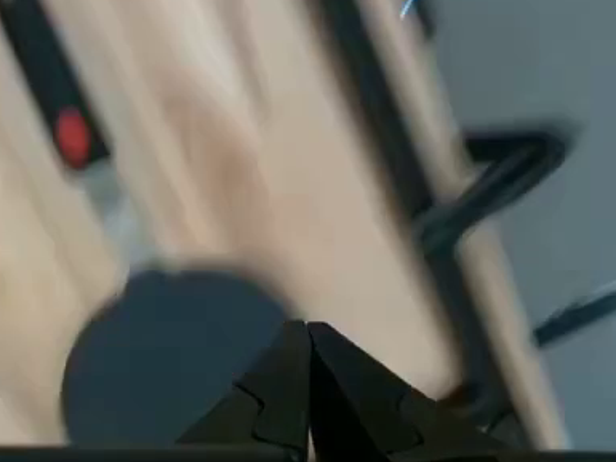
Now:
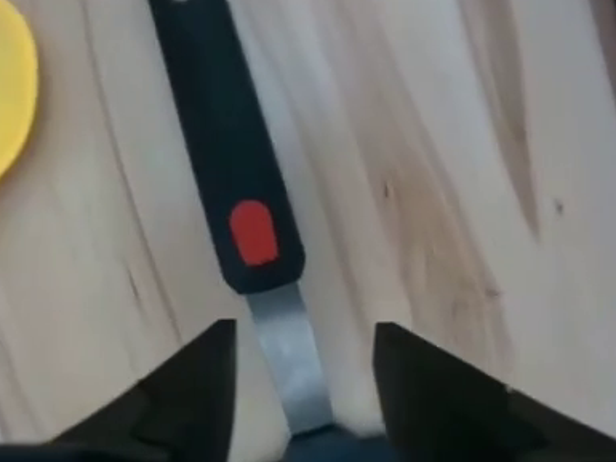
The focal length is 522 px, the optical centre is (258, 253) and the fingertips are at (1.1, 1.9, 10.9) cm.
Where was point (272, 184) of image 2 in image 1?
[84, 99]
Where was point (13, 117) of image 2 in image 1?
out of view
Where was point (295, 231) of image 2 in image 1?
[102, 127]
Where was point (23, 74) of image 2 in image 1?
out of view
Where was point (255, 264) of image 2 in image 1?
[80, 151]
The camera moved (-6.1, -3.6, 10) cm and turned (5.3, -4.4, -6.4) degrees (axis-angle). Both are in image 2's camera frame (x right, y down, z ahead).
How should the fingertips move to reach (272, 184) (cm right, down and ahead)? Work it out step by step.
In image 1: (84, 99)
Lens distortion: small
With the camera's turn undone = (84, 99) rotated by (-5.3, 4.4, 6.4) degrees = (146, 137)
Parallax in x = 146 - 272 = -126 px
Pixels from centre = 146 - 258 = -112 px
Depth = (focal length × move right - pixels from centre × move ahead) / parallax = (522 × (-6.1) - (-112) × 10) / (-126) = (-3184.2 - (-1120)) / (-126) = -2064.2 / (-126) = 16.4 cm
Right of the camera = (x - centre x) × depth / focal length = (272 - 258) × 16.4 / 522 = 0.4 cm
Down from the camera = (y - centre y) × depth / focal length = (184 - 253) × 16.4 / 522 = -2.2 cm
From the fingertips = (right, down, depth) - fingertips = (0.4, -2.2, 16.4) - (1.1, 1.9, 10.9) = (-0.7, -4.1, 5.5) cm
Between the fingers? no
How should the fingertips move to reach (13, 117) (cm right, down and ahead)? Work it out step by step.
In image 1: out of view, so can't triangulate
Depth ≈ 16.1 cm
Right of the camera = (x - centre x) × depth / focal length = (13 - 258) × 16.1 / 522 = -7.6 cm
Down from the camera = (y - centre y) × depth / focal length = (117 - 253) × 16.1 / 522 = -4.2 cm
From the fingertips = (right, down, depth) - fingertips = (-7.6, -4.2, 16.1) - (1.1, 1.9, 10.9) = (-8.7, -6.1, 5.2) cm
Between the fingers? no
